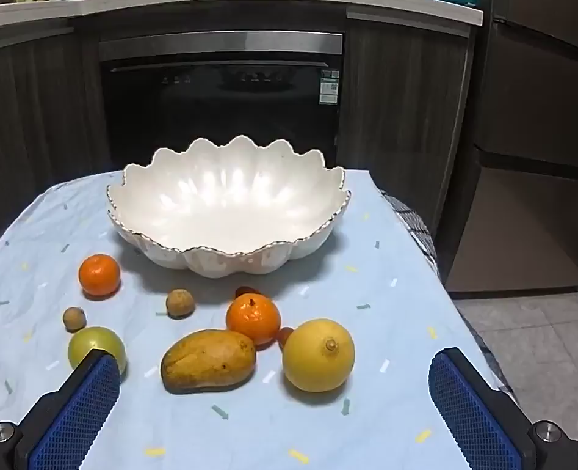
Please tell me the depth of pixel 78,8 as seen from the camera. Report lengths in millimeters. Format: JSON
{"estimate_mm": 655}
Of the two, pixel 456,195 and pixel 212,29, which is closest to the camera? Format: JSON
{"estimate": "pixel 212,29"}
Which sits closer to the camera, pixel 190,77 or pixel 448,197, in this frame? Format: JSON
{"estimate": "pixel 190,77"}
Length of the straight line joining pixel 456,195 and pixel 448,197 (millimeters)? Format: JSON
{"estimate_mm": 47}
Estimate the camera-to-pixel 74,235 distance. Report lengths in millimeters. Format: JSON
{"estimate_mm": 436}
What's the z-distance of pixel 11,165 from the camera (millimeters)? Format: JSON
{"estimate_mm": 543}
